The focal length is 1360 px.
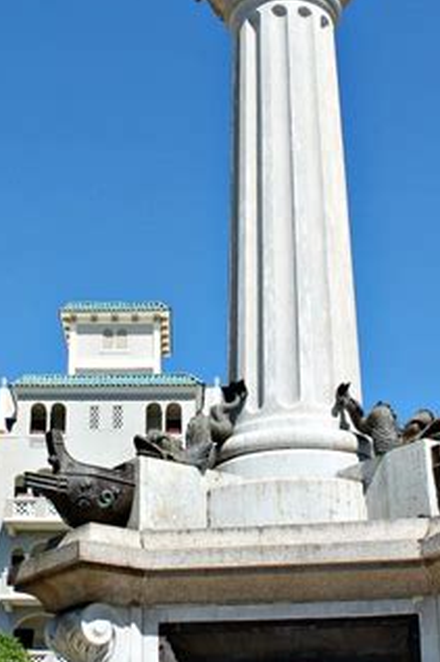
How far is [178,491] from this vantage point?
8812 mm

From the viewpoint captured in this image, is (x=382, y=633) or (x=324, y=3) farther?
(x=324, y=3)

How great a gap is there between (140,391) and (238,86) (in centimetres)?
4577

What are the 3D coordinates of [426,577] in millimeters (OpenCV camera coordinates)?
(1172, 1400, 7867)

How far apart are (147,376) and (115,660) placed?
4914 centimetres

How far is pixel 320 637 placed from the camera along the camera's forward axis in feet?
26.4

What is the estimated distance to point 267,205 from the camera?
405 inches

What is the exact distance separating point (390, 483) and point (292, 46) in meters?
3.82

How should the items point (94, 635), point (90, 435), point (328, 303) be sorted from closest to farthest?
point (94, 635), point (328, 303), point (90, 435)

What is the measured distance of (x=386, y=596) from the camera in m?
8.00

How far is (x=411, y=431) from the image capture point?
8.75 metres

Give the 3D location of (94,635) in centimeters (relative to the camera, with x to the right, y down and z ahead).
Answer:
(-73, 177, 796)

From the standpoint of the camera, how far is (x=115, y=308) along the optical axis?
6202cm

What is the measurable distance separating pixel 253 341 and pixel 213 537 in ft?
7.20

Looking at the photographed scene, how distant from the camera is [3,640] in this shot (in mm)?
44123

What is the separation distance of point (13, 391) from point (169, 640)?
165 ft

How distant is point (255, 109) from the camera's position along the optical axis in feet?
34.7

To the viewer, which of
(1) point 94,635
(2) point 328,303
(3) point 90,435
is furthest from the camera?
(3) point 90,435

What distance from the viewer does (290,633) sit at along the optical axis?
8.06 m

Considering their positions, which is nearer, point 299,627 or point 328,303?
point 299,627

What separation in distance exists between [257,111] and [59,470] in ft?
11.7

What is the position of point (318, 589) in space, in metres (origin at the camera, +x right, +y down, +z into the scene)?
(0.57, 1.51, 8.02)
